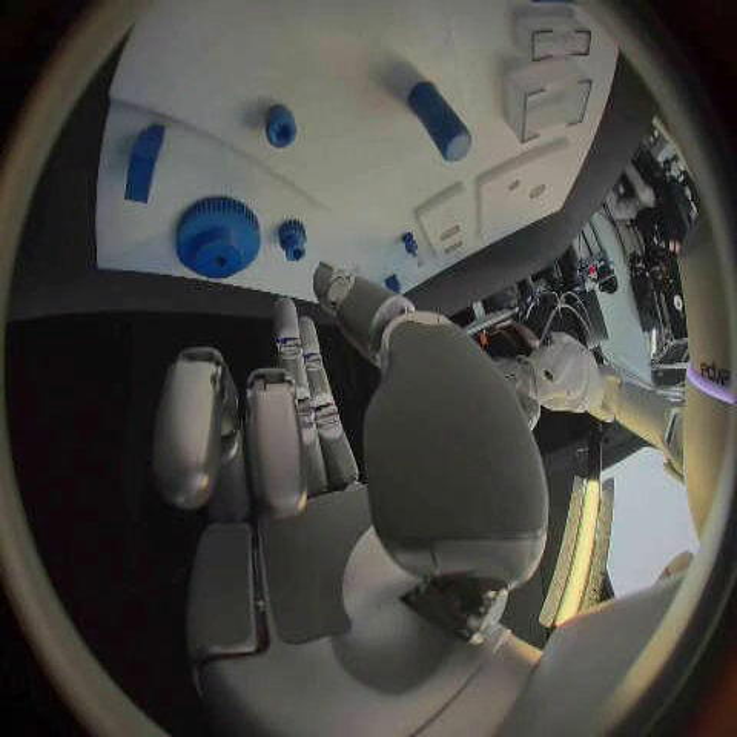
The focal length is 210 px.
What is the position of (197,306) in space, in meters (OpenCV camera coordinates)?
(-0.182, -0.054, 0.181)

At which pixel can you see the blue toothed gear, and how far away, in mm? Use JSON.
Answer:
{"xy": [217, 237], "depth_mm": 98}

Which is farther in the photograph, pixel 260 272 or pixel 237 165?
pixel 260 272

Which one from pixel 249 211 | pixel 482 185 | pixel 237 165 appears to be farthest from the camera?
pixel 482 185

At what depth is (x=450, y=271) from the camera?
12.98 inches

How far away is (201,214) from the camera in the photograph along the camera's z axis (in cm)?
8.6

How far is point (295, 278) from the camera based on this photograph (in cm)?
20.9

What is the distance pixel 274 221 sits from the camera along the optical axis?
130 millimetres

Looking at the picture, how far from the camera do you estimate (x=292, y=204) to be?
4.86 inches

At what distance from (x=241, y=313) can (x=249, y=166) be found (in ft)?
0.605

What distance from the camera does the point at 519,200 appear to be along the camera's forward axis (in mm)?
169

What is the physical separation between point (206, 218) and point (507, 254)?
45.2cm

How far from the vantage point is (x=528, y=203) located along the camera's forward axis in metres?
0.176

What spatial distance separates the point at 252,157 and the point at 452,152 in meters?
0.098

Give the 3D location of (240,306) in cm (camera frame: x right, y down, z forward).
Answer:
(-14.8, -6.0, 22.0)

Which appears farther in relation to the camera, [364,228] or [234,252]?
[364,228]

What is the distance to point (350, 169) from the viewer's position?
0.110 m

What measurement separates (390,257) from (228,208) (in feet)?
0.609
